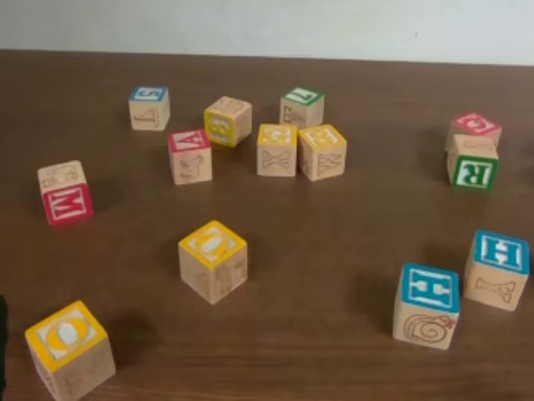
- how far left right up down to get on the block at (66, 340)
Answer in centimetres.
- 9.3 cm to the left and 12.9 cm down, then it's aligned.
- Is the cube at (427, 305) on the gripper's right or left side?
- Pretty sure it's right.
- From the fingertips, how far forward (along the gripper axis) is the block at (66, 340)? Answer in centimetres.
- 10.7 cm.
